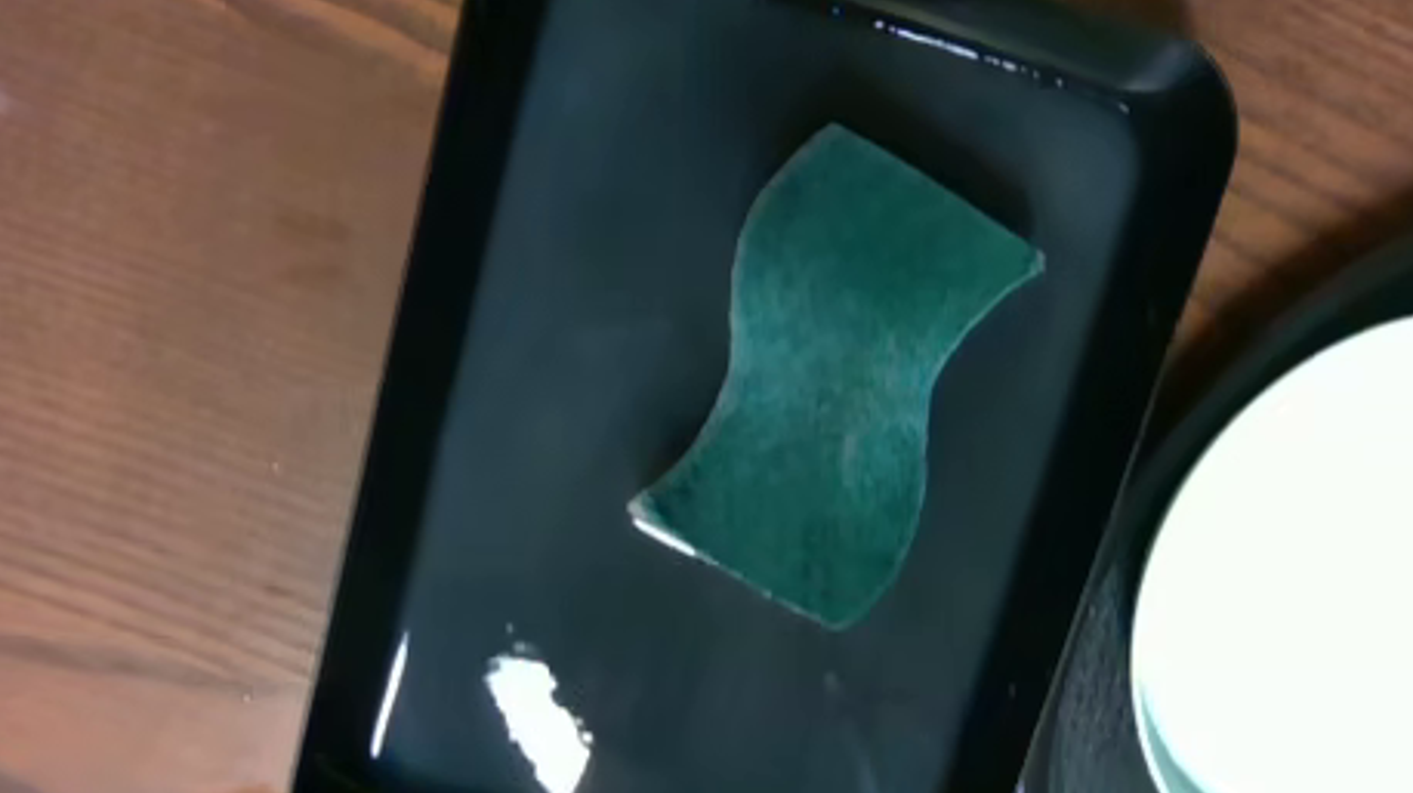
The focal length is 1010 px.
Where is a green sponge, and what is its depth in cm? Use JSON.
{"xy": [877, 263], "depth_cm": 25.4}
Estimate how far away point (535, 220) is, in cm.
27.4
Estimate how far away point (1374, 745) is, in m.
0.312
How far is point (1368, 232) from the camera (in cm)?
28.8
